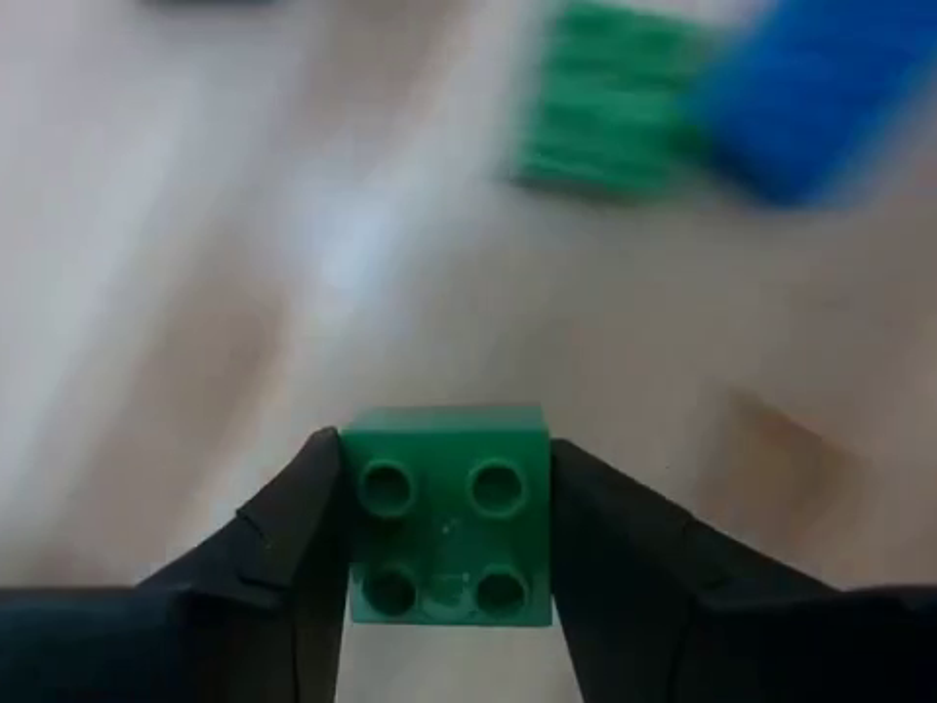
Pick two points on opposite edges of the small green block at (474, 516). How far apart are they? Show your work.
True size ~ 2.7 cm
Endpoints: (361, 518), (550, 516)
Size in the image = sqrt((550 - 361)**2 + (518 - 516)**2) = 189 px
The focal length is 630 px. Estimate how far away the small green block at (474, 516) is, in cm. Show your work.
Distance = focal length * true size / size in the image = 630 * 2.7 / 189 = 9.0 cm
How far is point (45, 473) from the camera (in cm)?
15.9
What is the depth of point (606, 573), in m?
0.075
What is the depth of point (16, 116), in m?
0.146
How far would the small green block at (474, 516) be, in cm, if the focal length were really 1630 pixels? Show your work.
Distance = focal length * true size / size in the image = 1630 * 2.7 / 189 = 23.3 cm
